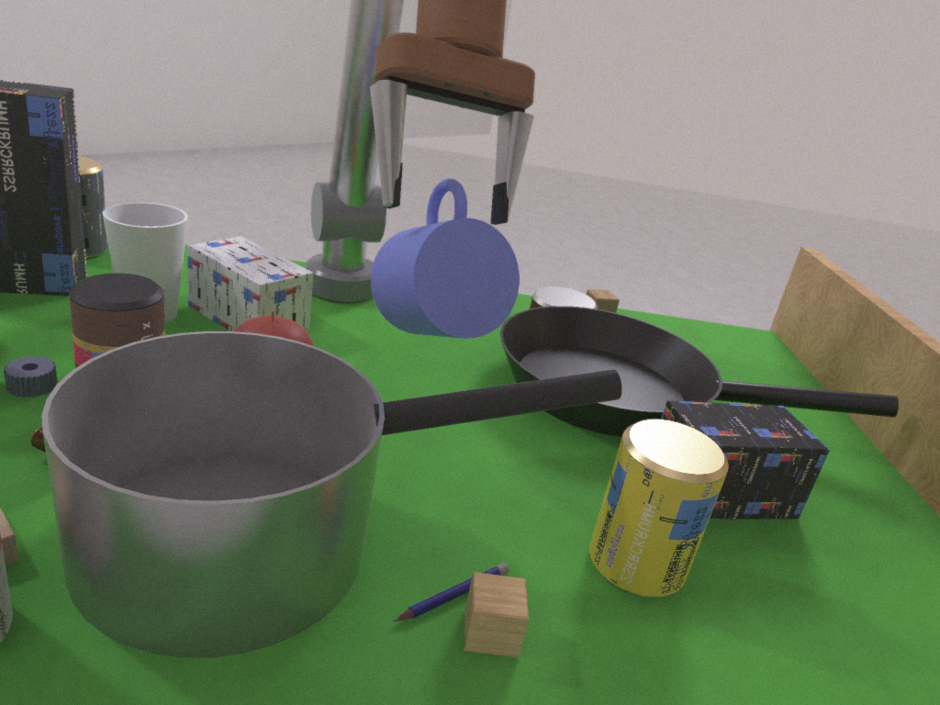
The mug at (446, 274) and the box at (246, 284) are 289 millimeters apart.
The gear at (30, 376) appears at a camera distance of 625 millimeters.
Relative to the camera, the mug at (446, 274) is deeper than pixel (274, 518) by 155 millimeters.
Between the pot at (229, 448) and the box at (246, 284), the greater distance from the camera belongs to the box.
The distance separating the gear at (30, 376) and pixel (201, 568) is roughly 333 millimeters.
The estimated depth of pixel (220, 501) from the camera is 382 millimeters.
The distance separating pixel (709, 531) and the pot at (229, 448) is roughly 398 millimeters.
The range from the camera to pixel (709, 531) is 617 millimeters.
